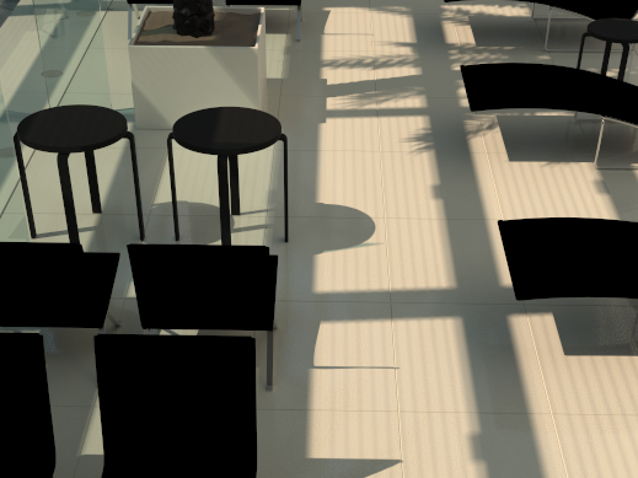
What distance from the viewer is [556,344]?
6317mm

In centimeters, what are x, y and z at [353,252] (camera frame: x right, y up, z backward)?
(23, -9, -728)

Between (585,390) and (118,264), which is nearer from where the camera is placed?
(585,390)

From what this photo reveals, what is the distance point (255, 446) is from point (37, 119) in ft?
10.5

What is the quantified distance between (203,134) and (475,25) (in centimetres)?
522

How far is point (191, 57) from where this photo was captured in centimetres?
881

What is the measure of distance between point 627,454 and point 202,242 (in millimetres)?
3258

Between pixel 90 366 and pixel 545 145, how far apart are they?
4380 mm

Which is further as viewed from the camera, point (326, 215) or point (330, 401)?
point (326, 215)

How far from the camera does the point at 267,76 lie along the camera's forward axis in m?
10.1

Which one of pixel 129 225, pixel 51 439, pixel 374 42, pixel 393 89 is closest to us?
pixel 51 439

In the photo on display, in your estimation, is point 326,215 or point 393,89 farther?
point 393,89

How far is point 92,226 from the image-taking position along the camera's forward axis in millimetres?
7577

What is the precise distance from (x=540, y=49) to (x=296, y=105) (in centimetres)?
267

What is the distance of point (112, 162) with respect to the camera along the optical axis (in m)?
8.50

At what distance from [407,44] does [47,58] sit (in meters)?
3.55

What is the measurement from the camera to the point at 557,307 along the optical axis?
668cm

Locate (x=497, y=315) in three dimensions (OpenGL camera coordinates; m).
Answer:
(1.08, -0.46, -6.60)

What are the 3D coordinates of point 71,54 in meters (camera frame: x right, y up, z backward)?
(-1.94, 1.40, -9.03)

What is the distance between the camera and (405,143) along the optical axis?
8883 millimetres

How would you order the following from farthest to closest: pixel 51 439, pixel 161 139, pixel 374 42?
pixel 374 42 → pixel 161 139 → pixel 51 439

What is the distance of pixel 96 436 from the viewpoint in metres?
5.49

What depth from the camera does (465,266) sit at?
7.14 metres
